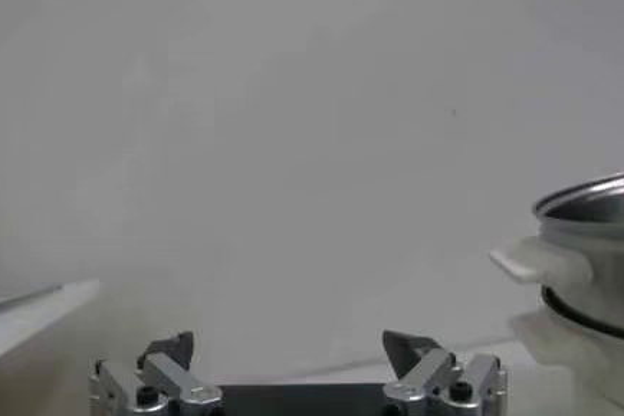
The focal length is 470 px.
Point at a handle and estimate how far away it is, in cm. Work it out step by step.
Location: (534, 259)
Endpoints: (491, 253), (591, 270)
Size in pixels = √((591 − 491)² + (270 − 253)²) = 101 px
Real size ≈ 7.4 cm
Distance from the camera = focal length × real size ÷ size in pixels = 470 × 7.4 ÷ 101 = 34.4 cm
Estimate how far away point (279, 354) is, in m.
0.698
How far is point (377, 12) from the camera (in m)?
0.626
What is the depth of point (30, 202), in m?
0.723
